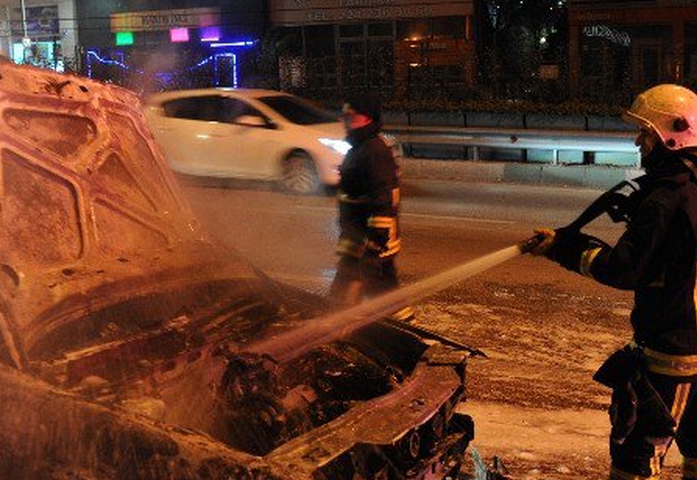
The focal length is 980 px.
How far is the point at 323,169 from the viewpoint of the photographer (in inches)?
552

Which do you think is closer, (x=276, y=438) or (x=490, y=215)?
(x=276, y=438)

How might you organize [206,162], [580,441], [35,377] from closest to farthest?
1. [35,377]
2. [580,441]
3. [206,162]

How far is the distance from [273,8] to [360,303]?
107 feet

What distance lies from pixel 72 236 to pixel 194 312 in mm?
614

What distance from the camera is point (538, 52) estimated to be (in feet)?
82.5

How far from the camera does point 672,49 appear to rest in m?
24.8

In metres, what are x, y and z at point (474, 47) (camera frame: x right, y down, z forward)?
(3.79, -5.79, 29.87)

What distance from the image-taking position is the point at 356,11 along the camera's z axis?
34374 millimetres

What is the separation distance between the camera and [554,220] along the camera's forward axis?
12325mm

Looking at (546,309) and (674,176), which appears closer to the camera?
(674,176)

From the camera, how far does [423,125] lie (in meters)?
23.4

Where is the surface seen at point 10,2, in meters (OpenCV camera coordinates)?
(-14.61, -10.26, 41.99)

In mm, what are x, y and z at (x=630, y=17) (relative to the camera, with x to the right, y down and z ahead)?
(8372, -6589, 29713)

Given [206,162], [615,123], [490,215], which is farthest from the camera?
[615,123]

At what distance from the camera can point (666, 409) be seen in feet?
12.1

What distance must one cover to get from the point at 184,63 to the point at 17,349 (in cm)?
3354

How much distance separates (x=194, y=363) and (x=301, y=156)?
10746mm

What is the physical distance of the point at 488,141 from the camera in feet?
58.2

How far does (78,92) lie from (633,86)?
68.9ft

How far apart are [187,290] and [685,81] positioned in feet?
70.0

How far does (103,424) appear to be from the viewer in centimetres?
297

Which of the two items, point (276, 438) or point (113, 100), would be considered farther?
point (113, 100)
